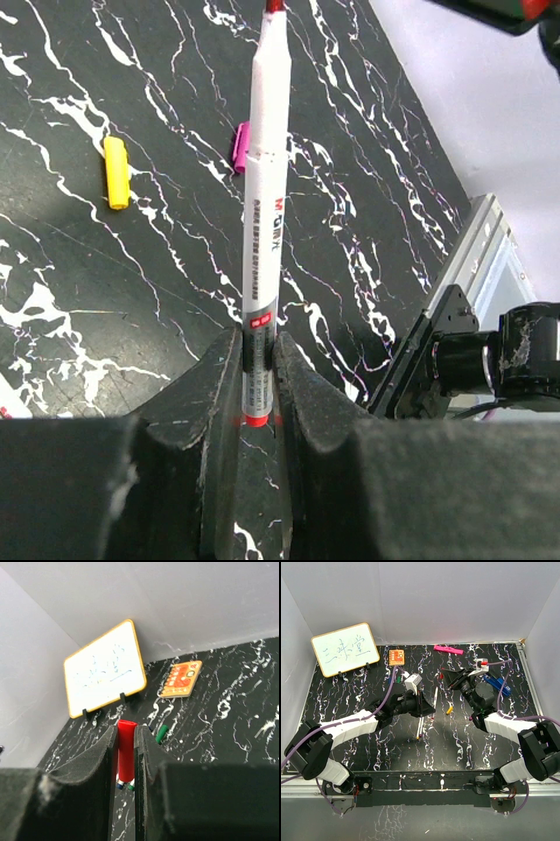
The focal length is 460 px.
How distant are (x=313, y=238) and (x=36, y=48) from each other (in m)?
0.24

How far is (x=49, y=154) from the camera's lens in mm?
253

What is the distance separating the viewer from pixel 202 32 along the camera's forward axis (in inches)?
13.60

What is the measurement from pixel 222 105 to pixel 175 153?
0.06m

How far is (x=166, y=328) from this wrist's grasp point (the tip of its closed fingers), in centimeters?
15.0

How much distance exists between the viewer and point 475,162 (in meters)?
0.63

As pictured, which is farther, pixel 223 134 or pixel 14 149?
pixel 223 134

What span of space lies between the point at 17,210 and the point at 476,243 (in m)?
0.54

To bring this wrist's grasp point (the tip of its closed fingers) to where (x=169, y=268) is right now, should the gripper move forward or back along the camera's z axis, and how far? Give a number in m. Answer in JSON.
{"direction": "forward", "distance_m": 0.144}

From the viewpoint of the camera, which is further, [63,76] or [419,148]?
[419,148]

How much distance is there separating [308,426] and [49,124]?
253mm

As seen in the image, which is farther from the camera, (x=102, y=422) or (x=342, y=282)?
(x=342, y=282)

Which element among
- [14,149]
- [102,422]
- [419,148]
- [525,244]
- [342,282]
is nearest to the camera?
[102,422]

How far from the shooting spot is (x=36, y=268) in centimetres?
23.8

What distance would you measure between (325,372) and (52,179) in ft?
0.80

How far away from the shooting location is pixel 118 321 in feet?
0.87

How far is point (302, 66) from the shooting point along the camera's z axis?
421 mm

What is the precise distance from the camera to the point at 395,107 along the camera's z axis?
0.52 metres

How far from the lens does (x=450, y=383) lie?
454 mm

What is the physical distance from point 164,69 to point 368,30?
0.29 m

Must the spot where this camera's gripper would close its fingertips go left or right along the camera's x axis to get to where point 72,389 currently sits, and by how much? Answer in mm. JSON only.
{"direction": "left", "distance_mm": 104}

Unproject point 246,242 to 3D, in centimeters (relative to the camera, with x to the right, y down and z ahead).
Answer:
(-0.9, -1.0, 11.9)

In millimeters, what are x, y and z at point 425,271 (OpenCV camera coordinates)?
(158, -9, 505)

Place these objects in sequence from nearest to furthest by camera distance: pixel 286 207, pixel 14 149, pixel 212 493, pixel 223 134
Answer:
pixel 212 493, pixel 14 149, pixel 223 134, pixel 286 207

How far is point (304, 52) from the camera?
1.395 ft

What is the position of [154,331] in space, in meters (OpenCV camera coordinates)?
(-0.077, 0.032, 0.279)

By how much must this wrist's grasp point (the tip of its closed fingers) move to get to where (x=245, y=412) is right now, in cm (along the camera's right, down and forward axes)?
(-0.4, 2.4, 0.1)
